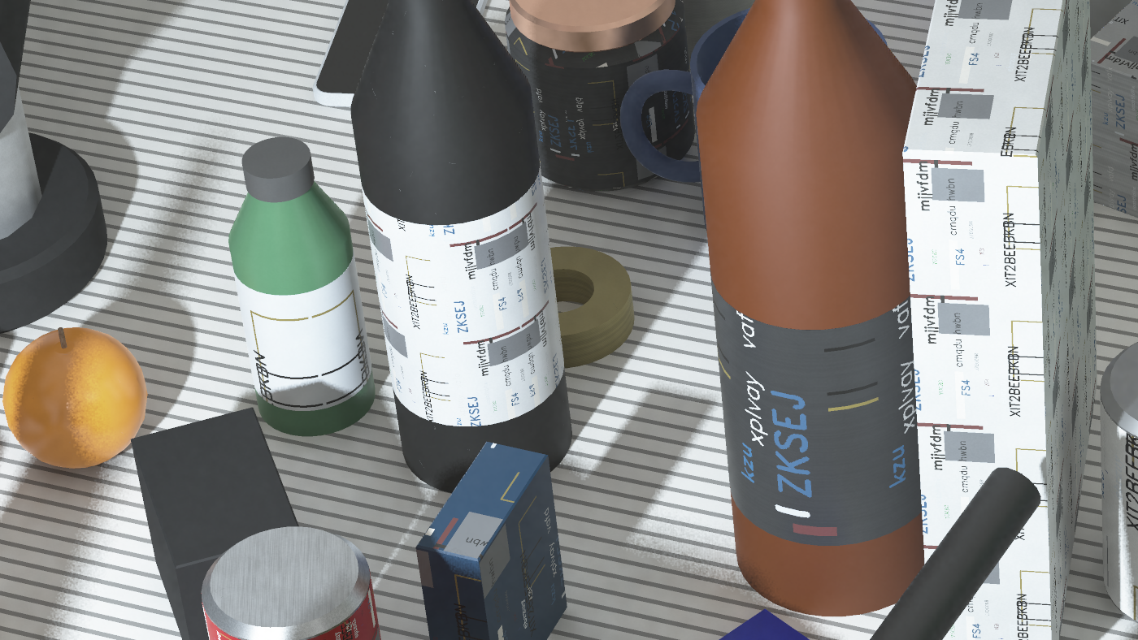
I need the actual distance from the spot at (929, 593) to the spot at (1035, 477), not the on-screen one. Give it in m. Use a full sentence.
The segment joining the spot at (929, 593) and the spot at (1035, 477) has a length of 0.10 meters.

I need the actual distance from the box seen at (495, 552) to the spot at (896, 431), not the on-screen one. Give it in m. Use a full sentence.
The segment joining the box seen at (495, 552) and the spot at (896, 431) has a length of 0.17 meters.

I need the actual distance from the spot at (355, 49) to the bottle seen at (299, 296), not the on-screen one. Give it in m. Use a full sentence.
The segment joining the spot at (355, 49) and the bottle seen at (299, 296) has a length of 0.30 meters.

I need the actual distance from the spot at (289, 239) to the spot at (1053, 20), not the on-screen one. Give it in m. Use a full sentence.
The segment joining the spot at (289, 239) and the spot at (1053, 20) has a length of 0.38 meters.

